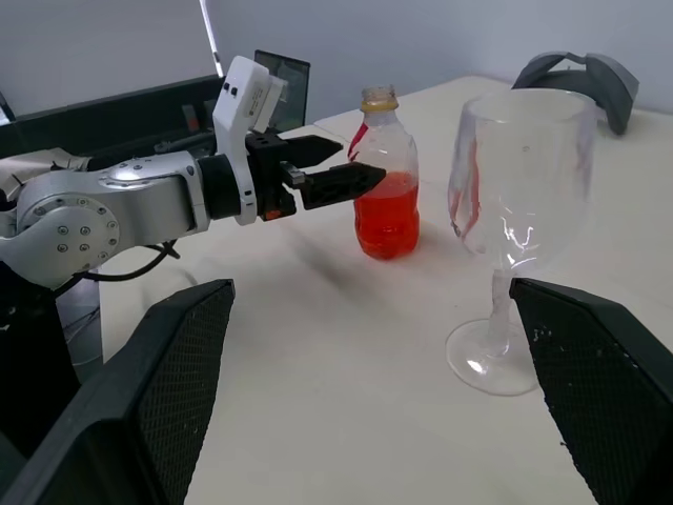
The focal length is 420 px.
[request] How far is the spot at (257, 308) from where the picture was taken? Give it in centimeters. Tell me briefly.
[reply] Seen from the camera, the spot at (257, 308) lies at a depth of 36 cm.
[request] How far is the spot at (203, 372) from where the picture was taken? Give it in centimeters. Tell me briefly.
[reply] Seen from the camera, the spot at (203, 372) lies at a depth of 8 cm.
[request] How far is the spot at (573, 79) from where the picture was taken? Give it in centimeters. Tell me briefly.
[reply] Seen from the camera, the spot at (573, 79) lies at a depth of 60 cm.
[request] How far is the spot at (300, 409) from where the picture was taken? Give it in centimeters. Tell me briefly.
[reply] Seen from the camera, the spot at (300, 409) lies at a depth of 28 cm.
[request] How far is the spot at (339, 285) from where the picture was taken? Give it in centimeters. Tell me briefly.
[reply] Seen from the camera, the spot at (339, 285) lies at a depth of 37 cm.
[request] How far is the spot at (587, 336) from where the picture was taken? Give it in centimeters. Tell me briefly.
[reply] Seen from the camera, the spot at (587, 336) lies at a depth of 7 cm.
